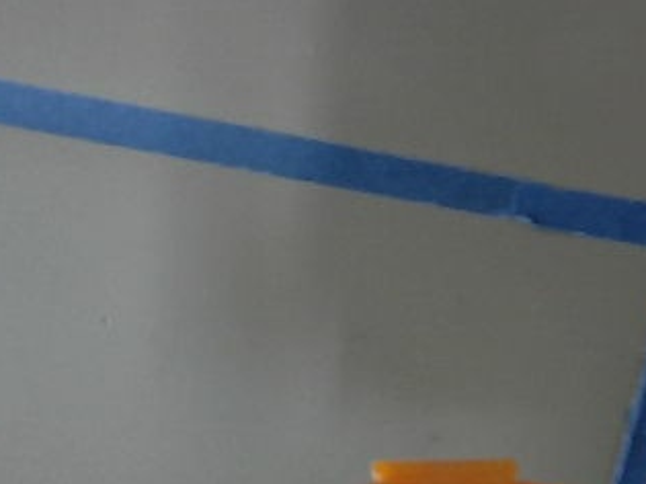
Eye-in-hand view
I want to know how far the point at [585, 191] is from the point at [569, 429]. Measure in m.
0.061 m or so.
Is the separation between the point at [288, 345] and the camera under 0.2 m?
nope
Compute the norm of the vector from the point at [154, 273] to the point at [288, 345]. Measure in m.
Around 0.038 m.
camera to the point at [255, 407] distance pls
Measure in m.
The point at [255, 407] sits about 0.242 m away.
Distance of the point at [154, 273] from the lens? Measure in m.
I'd estimate 0.238 m.
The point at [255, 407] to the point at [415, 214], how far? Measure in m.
Looks like 0.064 m.
